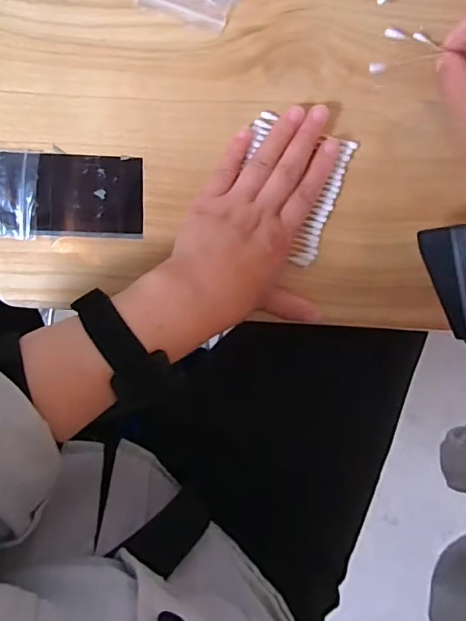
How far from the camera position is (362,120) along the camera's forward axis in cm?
35.3

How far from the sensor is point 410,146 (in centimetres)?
36.7

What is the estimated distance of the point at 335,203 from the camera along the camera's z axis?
0.368 m

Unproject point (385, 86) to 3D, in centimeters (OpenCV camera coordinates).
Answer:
(10.3, -15.8, 34.5)

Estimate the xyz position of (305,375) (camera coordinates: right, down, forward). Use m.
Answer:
(0.054, 0.048, 0.440)

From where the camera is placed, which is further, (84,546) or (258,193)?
(258,193)

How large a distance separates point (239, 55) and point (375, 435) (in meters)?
0.320

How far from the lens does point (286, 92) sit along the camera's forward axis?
13.41 inches

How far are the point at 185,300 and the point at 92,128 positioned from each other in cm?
14.9

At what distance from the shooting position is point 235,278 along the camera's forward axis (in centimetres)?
31.2

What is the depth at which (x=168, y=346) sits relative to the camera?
11.37 inches

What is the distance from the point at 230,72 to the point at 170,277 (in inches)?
6.09

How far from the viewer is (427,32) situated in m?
0.344

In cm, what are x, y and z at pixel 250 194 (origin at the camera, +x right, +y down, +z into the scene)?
(1.0, -8.2, 33.4)

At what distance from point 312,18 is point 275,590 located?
0.401 m

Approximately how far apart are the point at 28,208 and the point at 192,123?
5.36 inches

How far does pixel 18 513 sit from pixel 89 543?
0.067m

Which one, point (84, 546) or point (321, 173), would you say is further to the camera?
point (321, 173)

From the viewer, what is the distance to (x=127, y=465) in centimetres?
37.3

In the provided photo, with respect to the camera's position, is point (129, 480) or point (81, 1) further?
point (129, 480)

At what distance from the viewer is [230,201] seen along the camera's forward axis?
1.087 feet
